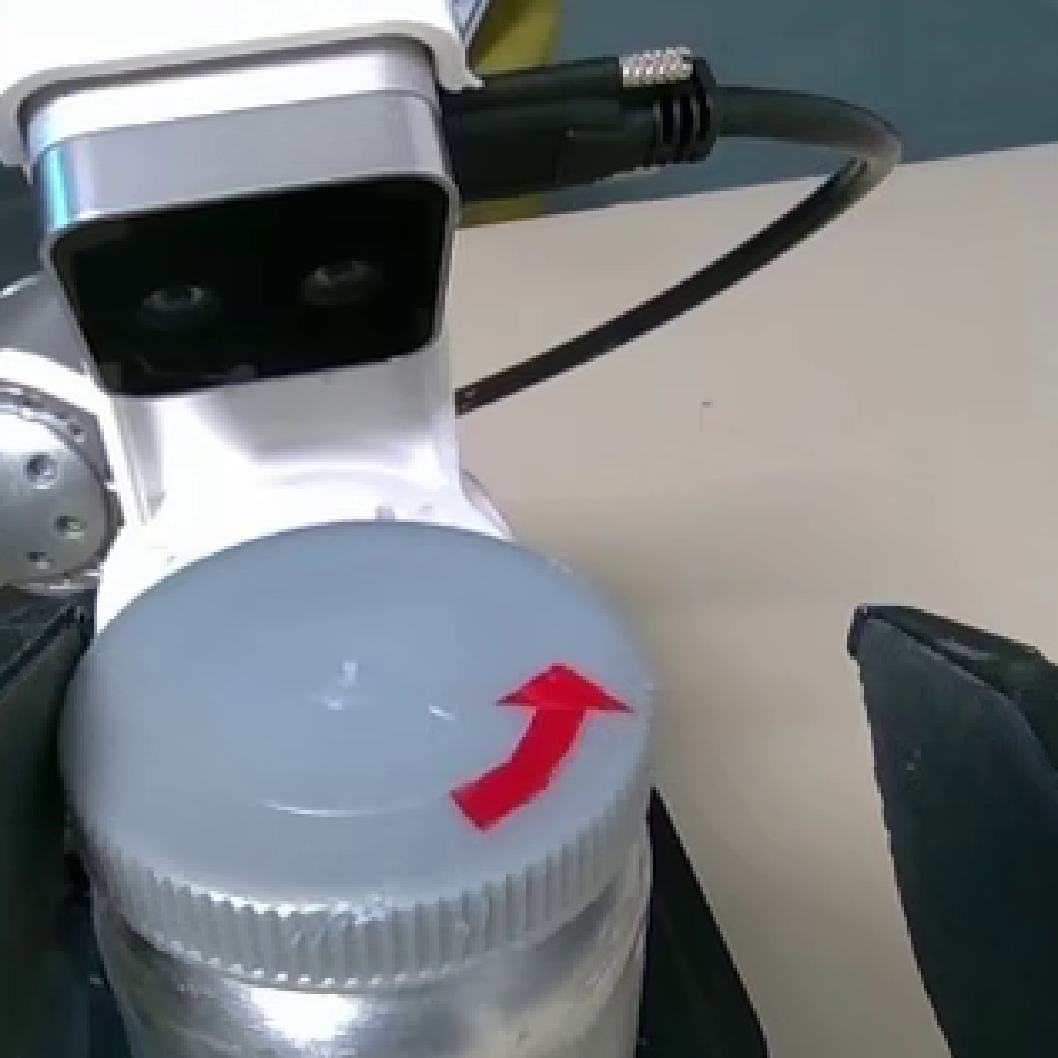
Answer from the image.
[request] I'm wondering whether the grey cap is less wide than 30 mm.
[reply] No.
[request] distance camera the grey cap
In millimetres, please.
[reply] 109 mm.
